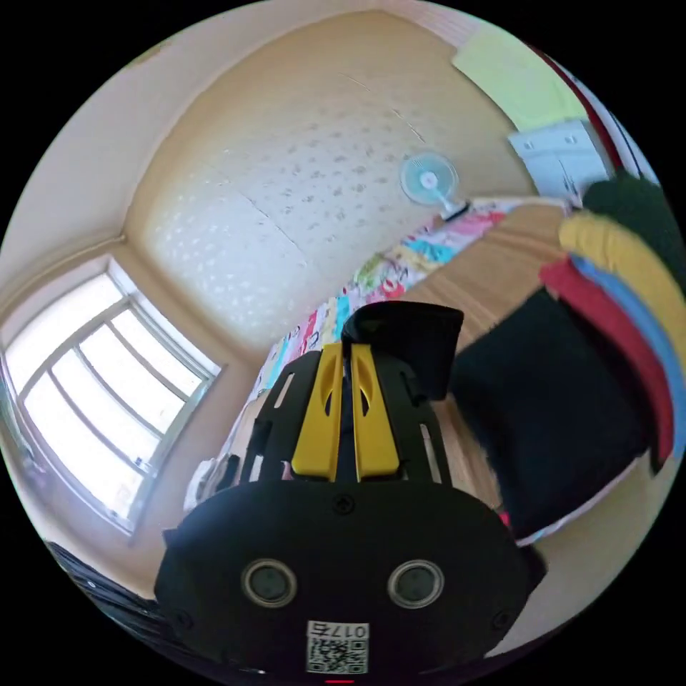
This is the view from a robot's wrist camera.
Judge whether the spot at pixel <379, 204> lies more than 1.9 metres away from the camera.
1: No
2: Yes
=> 1
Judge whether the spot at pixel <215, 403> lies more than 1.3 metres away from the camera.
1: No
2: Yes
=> 2
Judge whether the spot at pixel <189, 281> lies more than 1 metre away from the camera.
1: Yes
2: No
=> 1
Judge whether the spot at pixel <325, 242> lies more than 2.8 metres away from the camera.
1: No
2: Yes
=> 1
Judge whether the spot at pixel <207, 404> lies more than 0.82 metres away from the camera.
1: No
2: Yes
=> 2
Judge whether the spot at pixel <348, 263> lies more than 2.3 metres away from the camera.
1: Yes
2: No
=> 2
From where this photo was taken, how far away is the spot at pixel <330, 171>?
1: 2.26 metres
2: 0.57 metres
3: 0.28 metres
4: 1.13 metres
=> 4
